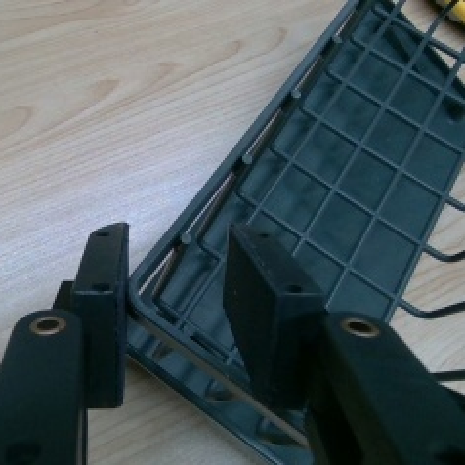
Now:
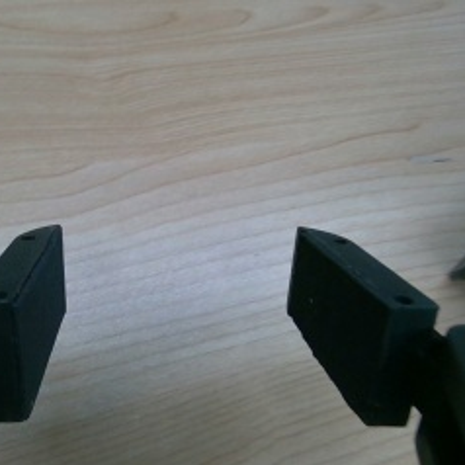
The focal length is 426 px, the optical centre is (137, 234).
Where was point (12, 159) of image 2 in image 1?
out of view
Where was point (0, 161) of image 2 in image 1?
out of view
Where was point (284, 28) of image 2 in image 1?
[68, 123]
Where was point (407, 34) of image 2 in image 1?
[198, 99]
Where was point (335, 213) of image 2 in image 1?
hidden
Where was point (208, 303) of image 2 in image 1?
out of view
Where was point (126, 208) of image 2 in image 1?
out of view
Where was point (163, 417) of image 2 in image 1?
out of view
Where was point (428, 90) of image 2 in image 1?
[211, 173]
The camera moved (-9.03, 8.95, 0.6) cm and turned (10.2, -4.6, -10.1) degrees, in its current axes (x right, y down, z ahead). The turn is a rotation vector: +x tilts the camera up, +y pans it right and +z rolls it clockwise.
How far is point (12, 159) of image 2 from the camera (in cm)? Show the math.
Same point in image 1: out of view, so can't triangulate
Depth: about 16.2 cm
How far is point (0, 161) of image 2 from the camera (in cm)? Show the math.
Same point in image 1: out of view, so can't triangulate
Depth: about 16.2 cm
